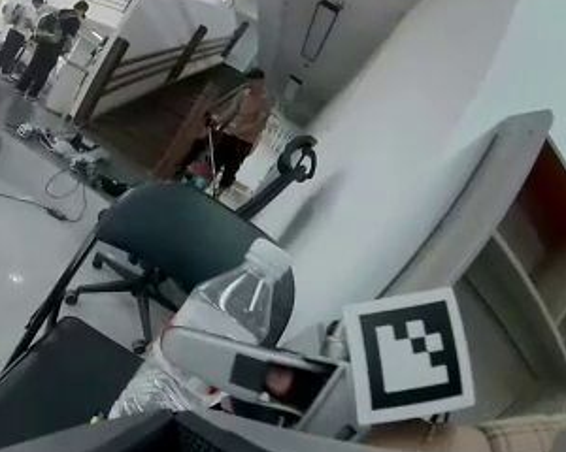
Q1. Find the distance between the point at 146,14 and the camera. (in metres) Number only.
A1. 3.23

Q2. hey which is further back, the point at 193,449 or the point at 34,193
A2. point at 34,193

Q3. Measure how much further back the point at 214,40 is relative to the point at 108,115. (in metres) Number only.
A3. 2.04

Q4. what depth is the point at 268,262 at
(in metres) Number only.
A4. 0.23

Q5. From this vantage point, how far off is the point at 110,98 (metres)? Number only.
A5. 3.49

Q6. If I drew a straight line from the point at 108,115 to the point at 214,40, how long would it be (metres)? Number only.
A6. 3.26

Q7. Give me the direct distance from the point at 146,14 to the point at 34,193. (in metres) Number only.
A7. 3.27

